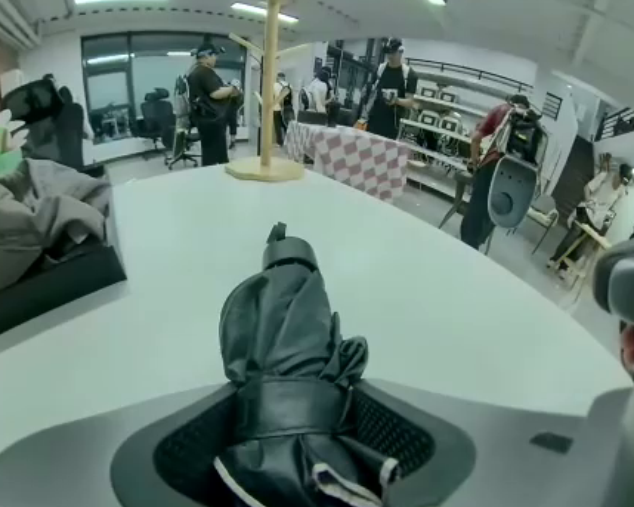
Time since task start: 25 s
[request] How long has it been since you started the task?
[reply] It has been 25 seconds since I started the task.
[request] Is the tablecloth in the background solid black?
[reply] No, the tablecloth has a reddish and white checkered pattern.
[request] Between the point at (408, 260) and the folded black umbrella at (283, 339), what's the distance (m)? Round it. Answer in JSON.
[reply] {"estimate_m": 0.20}
[request] quick check: the point at (448, 157) or the point at (293, 243) closer to cam? Answer in JSON.
[reply] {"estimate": "point at (293, 243)"}
[request] What's the camera depth reading for the folded black umbrella at (283, 339) (m)? Round it. Answer in JSON.
[reply] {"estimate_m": 0.10}
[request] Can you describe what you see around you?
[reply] A folded black umbrella lies in front of me at the edge of a white table, which also holds a wooden stand and a dark box with grey cloth in it. Behind the table is a bright room where several people are standing or sitting. There is also a table with a checkered cloth, some shelves and office chairs.
